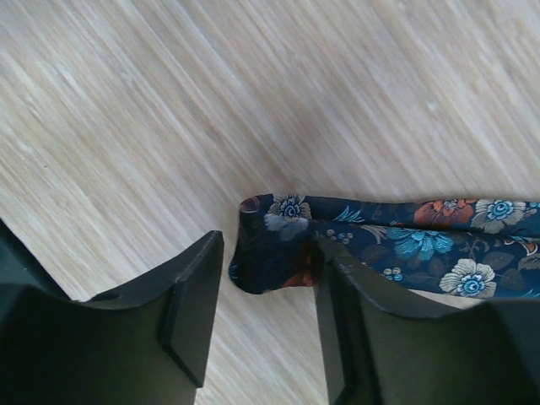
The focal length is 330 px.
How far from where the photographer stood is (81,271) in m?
0.169

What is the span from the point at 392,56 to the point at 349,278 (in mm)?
115

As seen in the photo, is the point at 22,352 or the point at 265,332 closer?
the point at 22,352

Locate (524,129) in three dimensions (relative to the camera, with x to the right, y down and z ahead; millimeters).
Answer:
(122, -35, 157)

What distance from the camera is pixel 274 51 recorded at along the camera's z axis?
0.154 m

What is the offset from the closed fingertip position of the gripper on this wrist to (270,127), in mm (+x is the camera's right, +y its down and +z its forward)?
(2, -54, 10)

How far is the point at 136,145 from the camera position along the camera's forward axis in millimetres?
161

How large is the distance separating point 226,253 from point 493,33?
0.164 meters

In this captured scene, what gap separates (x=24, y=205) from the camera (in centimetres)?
16.6

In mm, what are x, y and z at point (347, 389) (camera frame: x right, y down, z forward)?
(20, 49, 85)

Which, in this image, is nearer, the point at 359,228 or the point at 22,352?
the point at 22,352

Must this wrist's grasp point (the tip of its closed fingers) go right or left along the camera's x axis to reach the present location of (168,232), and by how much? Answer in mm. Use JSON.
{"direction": "left", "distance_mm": 49}

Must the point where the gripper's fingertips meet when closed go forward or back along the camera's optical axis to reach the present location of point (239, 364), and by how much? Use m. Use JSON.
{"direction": "forward", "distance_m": 0.025}

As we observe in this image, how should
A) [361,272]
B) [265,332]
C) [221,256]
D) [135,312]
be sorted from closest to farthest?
[135,312] < [361,272] < [221,256] < [265,332]

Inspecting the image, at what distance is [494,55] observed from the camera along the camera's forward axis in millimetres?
153

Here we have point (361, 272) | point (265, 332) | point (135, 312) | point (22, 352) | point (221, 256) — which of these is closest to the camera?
point (22, 352)

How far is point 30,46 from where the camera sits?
0.511 ft

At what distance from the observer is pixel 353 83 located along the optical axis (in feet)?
0.511

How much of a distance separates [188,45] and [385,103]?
0.318 feet

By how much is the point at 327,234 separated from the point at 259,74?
0.081m

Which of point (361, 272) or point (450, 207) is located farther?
point (450, 207)

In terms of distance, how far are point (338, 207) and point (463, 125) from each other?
73mm

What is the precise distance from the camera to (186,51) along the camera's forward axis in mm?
155

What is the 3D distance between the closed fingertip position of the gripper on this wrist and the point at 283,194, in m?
0.025

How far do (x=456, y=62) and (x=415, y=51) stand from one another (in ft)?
0.066

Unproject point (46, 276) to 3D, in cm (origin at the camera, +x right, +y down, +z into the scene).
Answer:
(-11.7, 3.9, 17.0)

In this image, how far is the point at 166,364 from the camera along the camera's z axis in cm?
7.2
